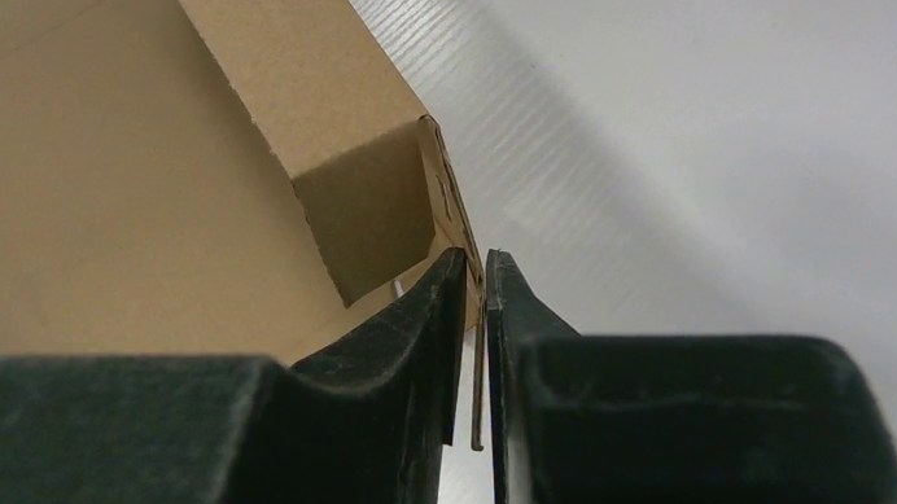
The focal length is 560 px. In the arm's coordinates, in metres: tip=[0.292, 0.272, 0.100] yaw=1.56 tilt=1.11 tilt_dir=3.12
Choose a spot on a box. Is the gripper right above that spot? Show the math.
Box: pixel (198, 193)
Going straight down, the gripper lands at: (484, 289)
Error right in the picture ≈ -0.123 m
Error up in the picture ≈ 0.042 m
Picture right, in the arm's axes = (cos(yaw), sin(yaw)) = (cos(1.56), sin(1.56)) = (0.011, 1.000)
Picture up, in the arm's axes = (-sin(yaw), cos(yaw)) = (-1.000, 0.011)
Move = error right * picture right + error up * picture up = -0.123 * (0.011, 1.000) + 0.042 * (-1.000, 0.011) = (-0.043, -0.123) m
New position = tip + move = (0.292, 0.272) + (-0.043, -0.123) = (0.249, 0.149) m
Distance to move = sqrt((-0.043)^2 + (-0.123)^2) = 0.130 m
Lined up (within 0.02 m)? 0.130 >= 0.02, so no
